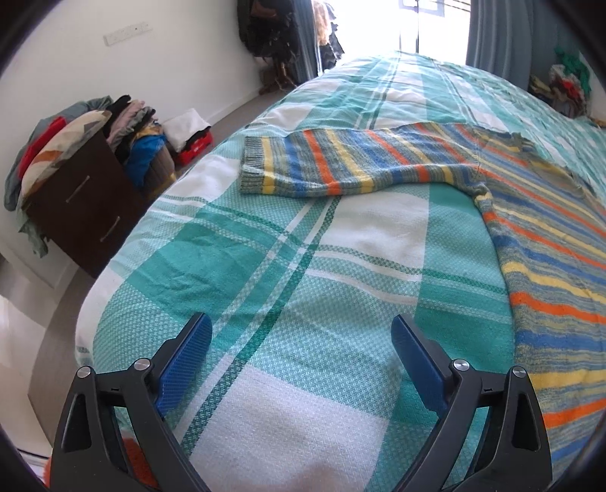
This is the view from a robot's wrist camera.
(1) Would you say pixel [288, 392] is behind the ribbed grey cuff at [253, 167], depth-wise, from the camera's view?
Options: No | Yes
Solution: No
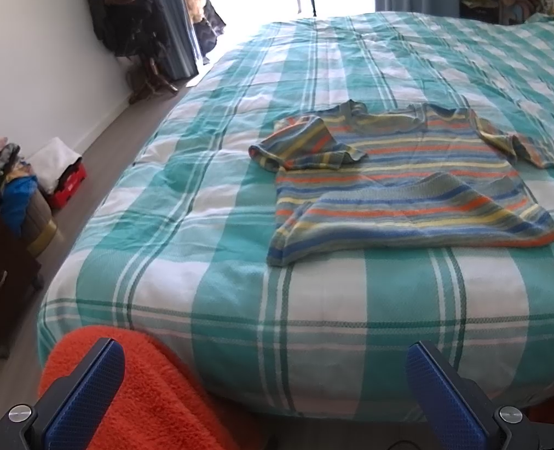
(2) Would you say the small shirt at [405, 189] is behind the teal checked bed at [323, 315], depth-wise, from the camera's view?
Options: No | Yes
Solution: Yes
